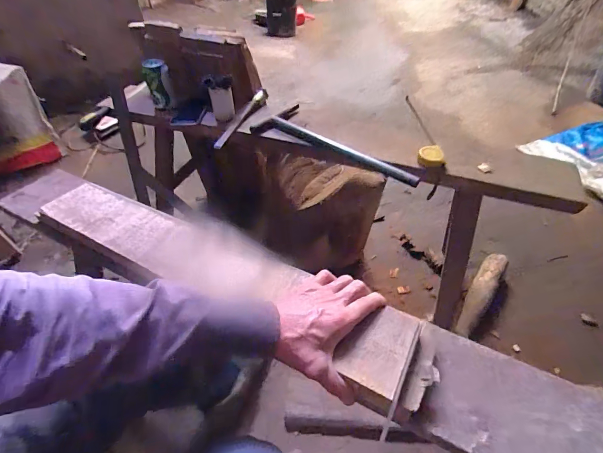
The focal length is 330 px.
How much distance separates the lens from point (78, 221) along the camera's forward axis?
55.1 cm

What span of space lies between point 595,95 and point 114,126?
261.0 centimetres

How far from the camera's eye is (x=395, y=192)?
143.5cm

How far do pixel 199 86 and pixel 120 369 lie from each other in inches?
29.19

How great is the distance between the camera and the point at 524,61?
2.307 meters

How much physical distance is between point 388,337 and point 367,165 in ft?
1.441

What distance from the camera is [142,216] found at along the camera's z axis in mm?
564

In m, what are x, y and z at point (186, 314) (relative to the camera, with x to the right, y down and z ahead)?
(-0.113, 0.087, 0.329)

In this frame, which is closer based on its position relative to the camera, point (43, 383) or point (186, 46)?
point (43, 383)

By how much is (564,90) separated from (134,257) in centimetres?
251.7

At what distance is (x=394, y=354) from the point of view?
0.388 meters

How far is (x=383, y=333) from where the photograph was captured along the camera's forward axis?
1.333 ft

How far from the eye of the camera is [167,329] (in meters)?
0.320

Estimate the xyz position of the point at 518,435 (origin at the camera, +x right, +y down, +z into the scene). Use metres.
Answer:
(0.235, 0.226, 0.362)

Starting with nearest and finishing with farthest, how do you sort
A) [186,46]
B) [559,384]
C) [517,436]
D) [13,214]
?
[517,436] < [559,384] < [13,214] < [186,46]

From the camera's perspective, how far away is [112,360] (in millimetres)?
300

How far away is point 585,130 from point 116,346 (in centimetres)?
210.1

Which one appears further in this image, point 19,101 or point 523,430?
point 19,101

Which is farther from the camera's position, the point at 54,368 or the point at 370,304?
the point at 370,304

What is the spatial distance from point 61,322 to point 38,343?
0.071 feet

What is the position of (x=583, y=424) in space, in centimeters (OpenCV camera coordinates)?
(31.1, 21.8, 36.9)

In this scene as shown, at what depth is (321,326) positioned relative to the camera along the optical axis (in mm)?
373

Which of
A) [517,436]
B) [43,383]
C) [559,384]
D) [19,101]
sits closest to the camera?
[43,383]
